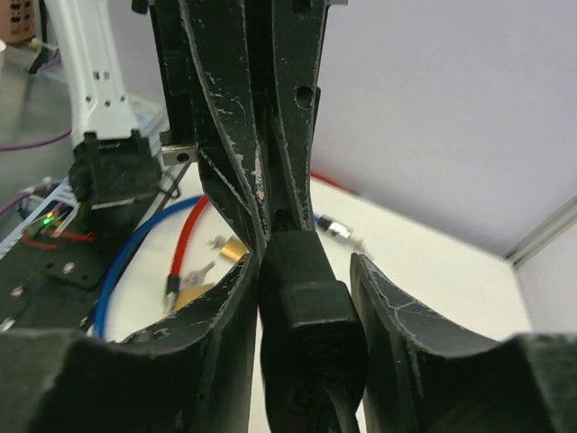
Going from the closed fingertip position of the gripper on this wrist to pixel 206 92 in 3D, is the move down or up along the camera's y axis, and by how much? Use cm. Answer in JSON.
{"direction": "up", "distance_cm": 6.3}

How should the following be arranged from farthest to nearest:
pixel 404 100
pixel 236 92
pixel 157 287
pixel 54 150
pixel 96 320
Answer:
pixel 404 100
pixel 54 150
pixel 157 287
pixel 96 320
pixel 236 92

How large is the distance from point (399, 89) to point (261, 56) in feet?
1.867

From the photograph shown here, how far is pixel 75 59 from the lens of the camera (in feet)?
1.320

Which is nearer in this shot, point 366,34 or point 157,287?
point 157,287

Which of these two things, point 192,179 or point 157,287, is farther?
point 192,179

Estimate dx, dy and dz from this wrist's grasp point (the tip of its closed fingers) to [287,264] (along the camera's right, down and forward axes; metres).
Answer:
(-0.008, -0.002, -0.023)

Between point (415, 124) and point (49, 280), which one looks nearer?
point (49, 280)

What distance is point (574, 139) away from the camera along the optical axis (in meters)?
0.657

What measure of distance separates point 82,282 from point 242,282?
420 mm

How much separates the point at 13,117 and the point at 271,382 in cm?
67.0

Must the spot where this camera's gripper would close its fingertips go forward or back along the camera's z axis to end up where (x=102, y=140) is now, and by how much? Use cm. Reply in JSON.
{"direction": "forward", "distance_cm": 27.2}

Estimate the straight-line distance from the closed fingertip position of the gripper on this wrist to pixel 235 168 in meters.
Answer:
0.045

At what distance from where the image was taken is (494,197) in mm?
769

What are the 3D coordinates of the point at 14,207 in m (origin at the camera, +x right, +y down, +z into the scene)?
(-0.340, -0.011, 0.504)

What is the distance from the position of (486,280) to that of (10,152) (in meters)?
0.832

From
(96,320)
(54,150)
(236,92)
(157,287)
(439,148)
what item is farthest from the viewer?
(439,148)

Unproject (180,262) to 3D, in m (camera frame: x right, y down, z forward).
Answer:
(-0.138, 0.059, 0.511)

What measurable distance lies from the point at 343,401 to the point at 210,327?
1.65 inches

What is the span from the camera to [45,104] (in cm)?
64.6

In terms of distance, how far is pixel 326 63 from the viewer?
65.6 cm

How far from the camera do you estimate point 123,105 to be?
0.433 m

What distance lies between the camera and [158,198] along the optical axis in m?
0.599

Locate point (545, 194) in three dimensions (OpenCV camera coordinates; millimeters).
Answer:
(513, -44, 742)

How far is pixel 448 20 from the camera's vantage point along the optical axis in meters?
0.574

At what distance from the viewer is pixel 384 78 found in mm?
654

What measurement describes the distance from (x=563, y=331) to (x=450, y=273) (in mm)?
223
